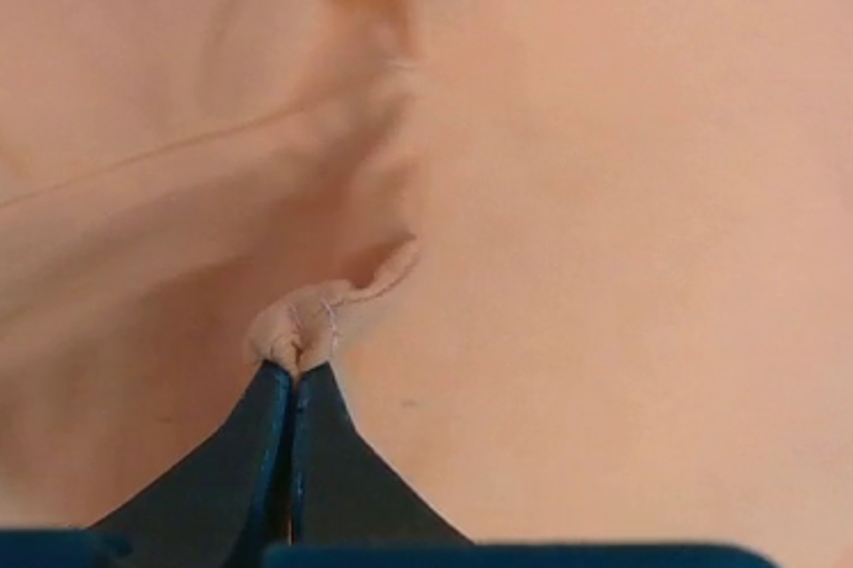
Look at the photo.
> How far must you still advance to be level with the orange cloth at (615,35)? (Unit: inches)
3.4
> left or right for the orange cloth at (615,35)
right
